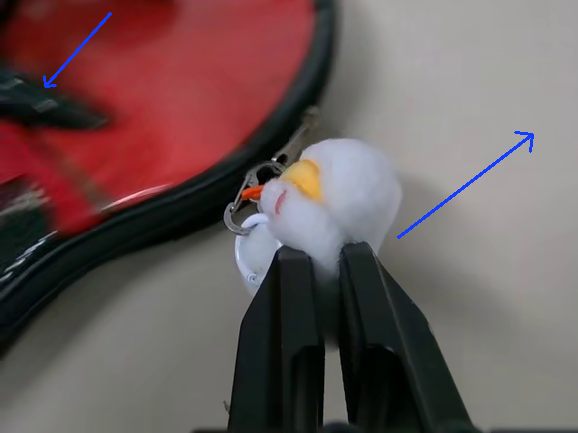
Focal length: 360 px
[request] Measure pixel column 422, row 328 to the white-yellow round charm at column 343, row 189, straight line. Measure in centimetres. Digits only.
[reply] 3.7
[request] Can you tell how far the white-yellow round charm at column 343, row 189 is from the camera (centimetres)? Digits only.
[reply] 8.7
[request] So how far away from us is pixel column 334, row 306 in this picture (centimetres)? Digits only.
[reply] 7.9
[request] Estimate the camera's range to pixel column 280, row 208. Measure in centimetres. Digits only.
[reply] 8.6
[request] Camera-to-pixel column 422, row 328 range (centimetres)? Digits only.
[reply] 6.4
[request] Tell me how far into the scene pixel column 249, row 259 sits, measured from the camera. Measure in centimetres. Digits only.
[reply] 10.0
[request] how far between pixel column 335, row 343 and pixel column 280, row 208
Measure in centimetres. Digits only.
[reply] 3.4
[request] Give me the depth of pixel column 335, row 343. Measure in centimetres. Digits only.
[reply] 8.0
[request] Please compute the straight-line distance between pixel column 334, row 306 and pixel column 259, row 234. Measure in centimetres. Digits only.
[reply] 3.1
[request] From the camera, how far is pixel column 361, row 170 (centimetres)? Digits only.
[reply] 8.9
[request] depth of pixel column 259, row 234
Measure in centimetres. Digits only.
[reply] 9.9
